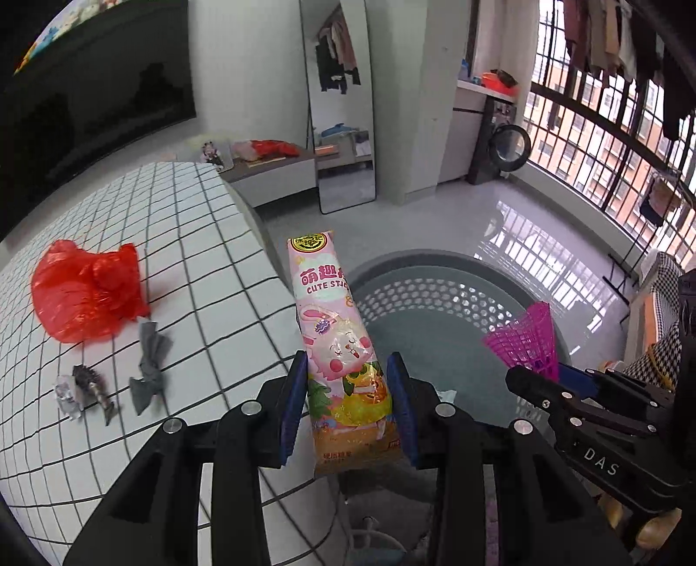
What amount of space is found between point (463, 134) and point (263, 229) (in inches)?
78.18

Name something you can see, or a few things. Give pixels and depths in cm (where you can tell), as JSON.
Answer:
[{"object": "pink candy-stick wrapper", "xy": [335, 330], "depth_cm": 12.1}, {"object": "red plastic bag", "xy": [87, 291]}]

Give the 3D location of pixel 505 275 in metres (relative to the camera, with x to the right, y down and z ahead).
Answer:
(0.185, -0.019, 0.276)

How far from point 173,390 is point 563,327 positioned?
1.602m

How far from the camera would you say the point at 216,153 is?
3.680ft

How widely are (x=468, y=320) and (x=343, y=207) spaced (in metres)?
1.425

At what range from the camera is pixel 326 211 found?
158.2 cm

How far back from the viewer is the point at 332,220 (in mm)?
1535

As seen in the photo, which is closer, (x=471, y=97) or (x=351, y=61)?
(x=351, y=61)

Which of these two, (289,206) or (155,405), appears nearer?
(155,405)

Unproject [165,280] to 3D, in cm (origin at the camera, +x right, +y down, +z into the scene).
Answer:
(-17.9, -1.1, 21.5)

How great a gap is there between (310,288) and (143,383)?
0.433ft

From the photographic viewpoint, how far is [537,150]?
1.982 m

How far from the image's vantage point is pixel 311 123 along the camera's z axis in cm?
122.2

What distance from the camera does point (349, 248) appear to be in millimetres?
1371

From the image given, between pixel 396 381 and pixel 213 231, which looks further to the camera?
pixel 213 231

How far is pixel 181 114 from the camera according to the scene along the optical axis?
87.3 cm

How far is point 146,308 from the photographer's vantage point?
18.6 cm
